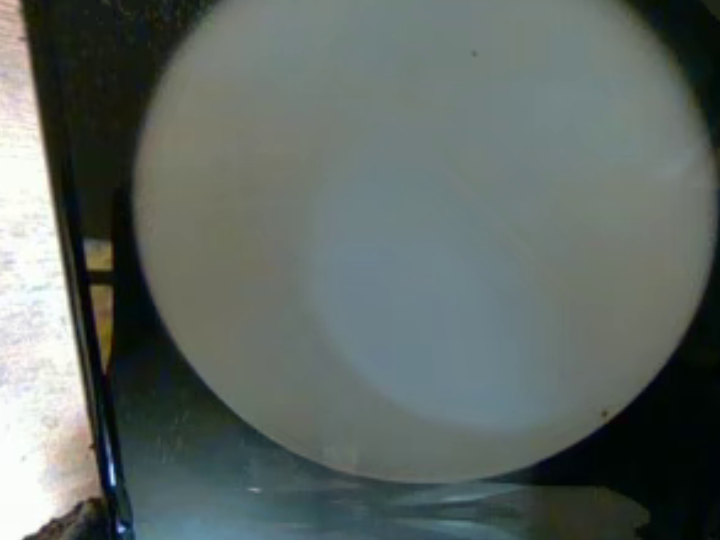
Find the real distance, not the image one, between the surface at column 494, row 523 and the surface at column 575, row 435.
I'd say 0.015 m.
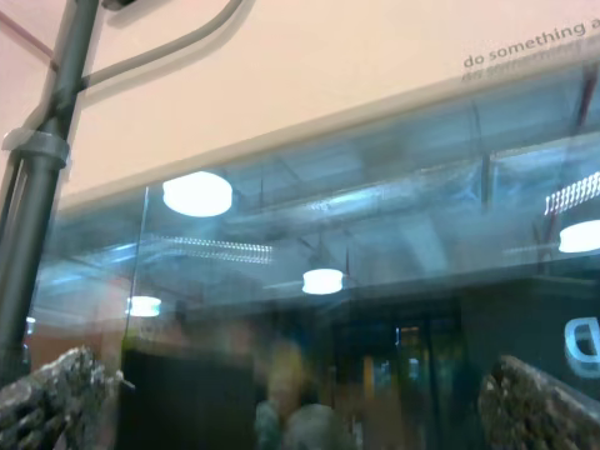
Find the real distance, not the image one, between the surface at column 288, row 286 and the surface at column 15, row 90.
I'd say 1.507 m.
